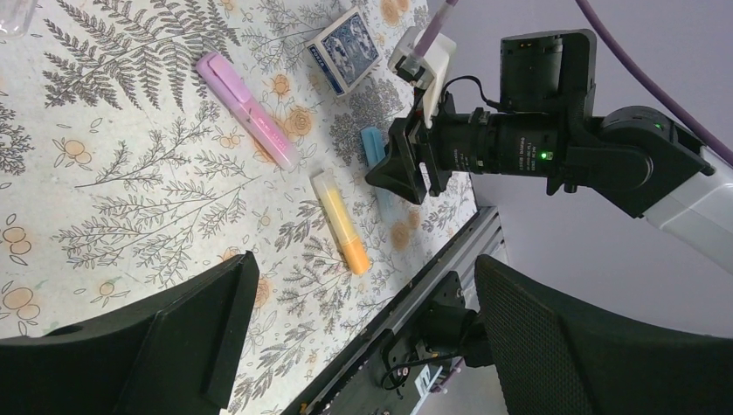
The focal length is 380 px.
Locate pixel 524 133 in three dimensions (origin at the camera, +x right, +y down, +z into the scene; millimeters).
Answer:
(135, -63, 318)

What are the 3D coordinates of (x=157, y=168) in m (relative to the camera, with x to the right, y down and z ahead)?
(-0.154, -0.029, 0.277)

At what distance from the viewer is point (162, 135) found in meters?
0.280

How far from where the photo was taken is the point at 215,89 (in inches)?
12.06

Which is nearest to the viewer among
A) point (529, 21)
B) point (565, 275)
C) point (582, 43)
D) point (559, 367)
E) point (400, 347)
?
point (559, 367)

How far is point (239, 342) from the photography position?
0.128 metres

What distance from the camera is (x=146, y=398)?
0.075 meters

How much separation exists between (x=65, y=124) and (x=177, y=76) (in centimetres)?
8.6

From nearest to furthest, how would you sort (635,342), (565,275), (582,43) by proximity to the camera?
(635,342), (582,43), (565,275)

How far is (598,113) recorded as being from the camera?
578 millimetres

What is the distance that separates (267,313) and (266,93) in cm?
20.4

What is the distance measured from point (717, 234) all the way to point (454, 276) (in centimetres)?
34.9

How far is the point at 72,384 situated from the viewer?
0.057m

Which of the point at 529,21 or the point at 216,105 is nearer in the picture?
the point at 216,105

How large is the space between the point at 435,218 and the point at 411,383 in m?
0.233

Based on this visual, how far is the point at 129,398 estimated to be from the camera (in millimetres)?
70

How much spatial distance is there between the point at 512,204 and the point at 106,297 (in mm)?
664

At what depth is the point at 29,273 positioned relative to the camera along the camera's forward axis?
0.723 ft

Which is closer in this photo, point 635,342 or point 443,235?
point 635,342

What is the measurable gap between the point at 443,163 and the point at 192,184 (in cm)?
22.5

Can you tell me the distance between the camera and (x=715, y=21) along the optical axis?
46.6cm

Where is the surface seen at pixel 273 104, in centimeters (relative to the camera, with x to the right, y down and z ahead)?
(-8.8, -9.8, 35.9)
